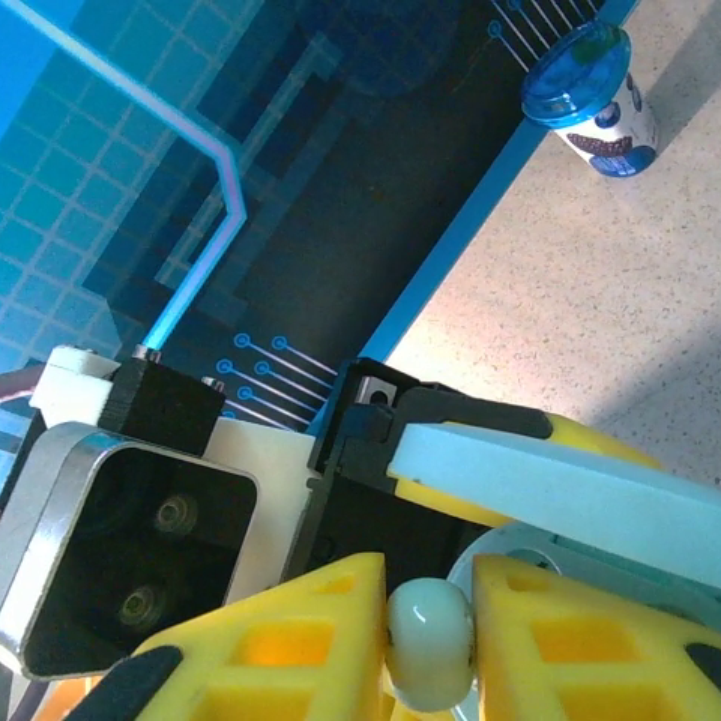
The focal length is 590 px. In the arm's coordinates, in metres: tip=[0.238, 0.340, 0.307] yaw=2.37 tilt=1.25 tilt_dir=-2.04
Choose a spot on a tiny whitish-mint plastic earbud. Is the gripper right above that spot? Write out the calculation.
Tiny whitish-mint plastic earbud: at (430, 654)
Going straight down, the gripper lands at: (429, 584)
Gap right in the picture ≈ 0.006 m
Gap up in the picture ≈ -0.011 m
Picture right, in the arm's axes = (cos(yaw), sin(yaw)) = (cos(2.37), sin(2.37)) = (-0.717, 0.697)
Picture up, in the arm's axes = (-sin(yaw), cos(yaw)) = (-0.697, -0.717)
Move = gap right × picture right + gap up × picture up = 0.006 × (-0.717, 0.697) + (-0.011) × (-0.697, -0.717) = (0.003, 0.012) m
New position = tip + move = (0.238, 0.340) + (0.003, 0.012) = (0.241, 0.352) m
Distance to move = √(0.003² + 0.012²) = 0.012 m
Lined up (within 0.02 m)? 0.012 < 0.02, so yes
